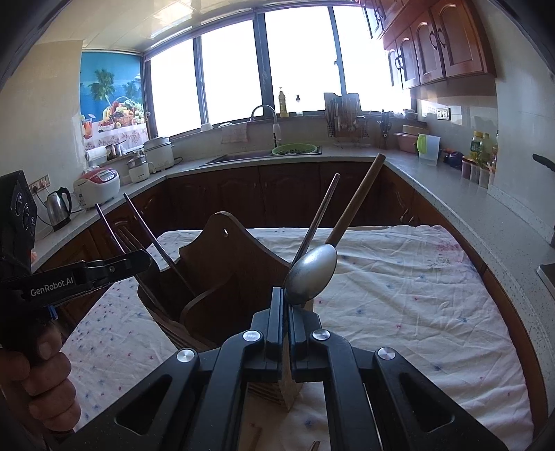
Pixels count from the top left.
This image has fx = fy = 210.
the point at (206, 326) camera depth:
0.15 m
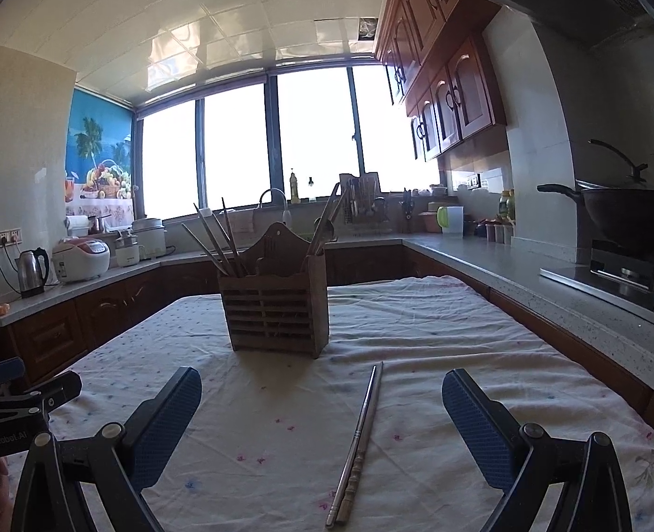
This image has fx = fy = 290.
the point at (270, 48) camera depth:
1.74 m
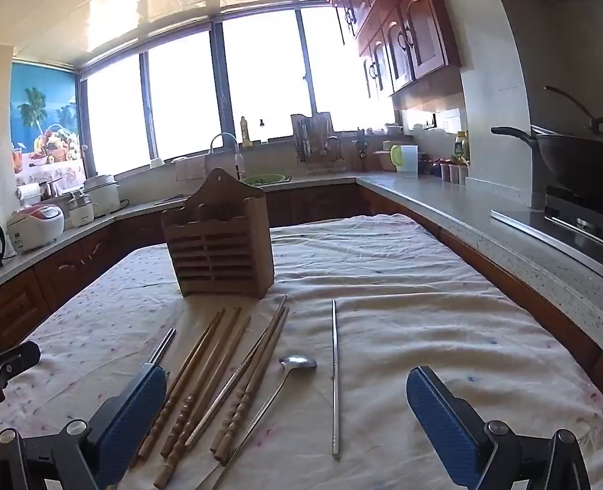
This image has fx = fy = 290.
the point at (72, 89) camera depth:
1.74 m
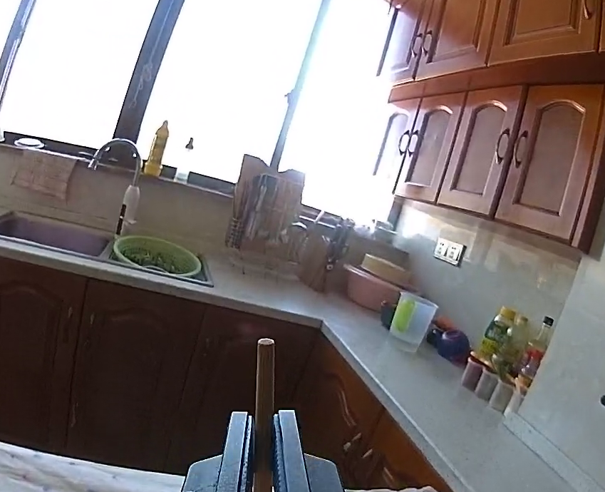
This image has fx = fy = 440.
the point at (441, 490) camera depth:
0.67 m
